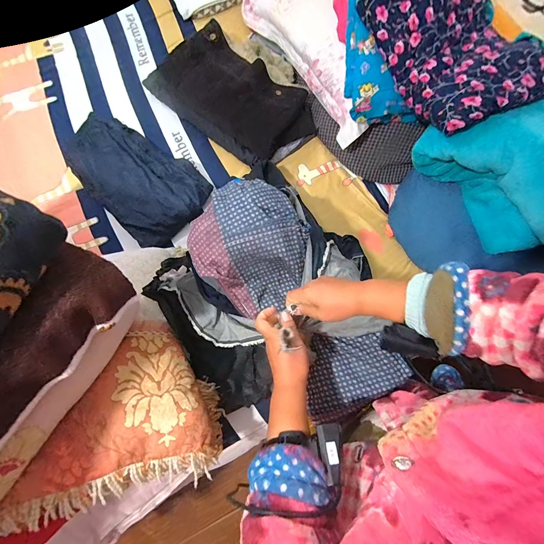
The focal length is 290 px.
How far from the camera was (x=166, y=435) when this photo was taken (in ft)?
2.020

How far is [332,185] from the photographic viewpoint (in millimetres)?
1022

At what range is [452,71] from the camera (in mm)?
733

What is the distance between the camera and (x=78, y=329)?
0.475 m

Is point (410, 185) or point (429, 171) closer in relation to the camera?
point (429, 171)

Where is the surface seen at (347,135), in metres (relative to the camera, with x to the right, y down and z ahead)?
(0.242, -0.438, 0.926)

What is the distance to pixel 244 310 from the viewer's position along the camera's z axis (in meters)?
0.628

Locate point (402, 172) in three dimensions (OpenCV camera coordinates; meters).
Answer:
(0.466, -0.356, 1.030)

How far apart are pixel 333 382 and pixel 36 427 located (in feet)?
1.745

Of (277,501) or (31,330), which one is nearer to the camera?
(277,501)

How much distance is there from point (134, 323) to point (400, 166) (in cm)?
98.4

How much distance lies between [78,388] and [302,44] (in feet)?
3.972

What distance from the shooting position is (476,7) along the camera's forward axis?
773 mm

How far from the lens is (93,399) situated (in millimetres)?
593

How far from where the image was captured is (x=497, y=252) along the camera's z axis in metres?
0.825

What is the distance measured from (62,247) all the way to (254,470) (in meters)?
0.425

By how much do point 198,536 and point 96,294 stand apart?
135.3cm

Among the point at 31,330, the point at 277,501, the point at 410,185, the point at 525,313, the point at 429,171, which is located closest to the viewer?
the point at 525,313

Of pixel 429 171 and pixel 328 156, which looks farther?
pixel 328 156

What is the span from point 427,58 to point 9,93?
57.45 inches

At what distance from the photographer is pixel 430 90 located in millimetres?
746

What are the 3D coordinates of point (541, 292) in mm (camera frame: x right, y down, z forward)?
(273, 21, 293)

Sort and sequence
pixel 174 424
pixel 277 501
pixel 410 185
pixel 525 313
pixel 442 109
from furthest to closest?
pixel 410 185
pixel 442 109
pixel 174 424
pixel 277 501
pixel 525 313
